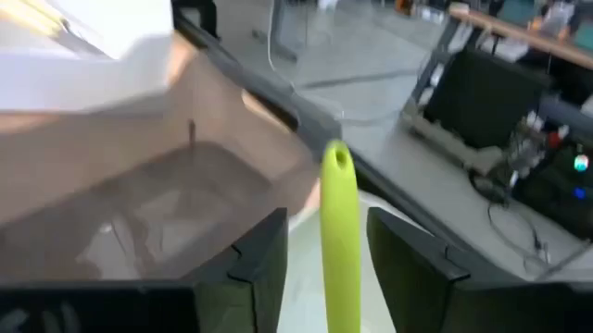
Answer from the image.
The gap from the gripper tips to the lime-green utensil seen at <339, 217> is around 2 centimeters.
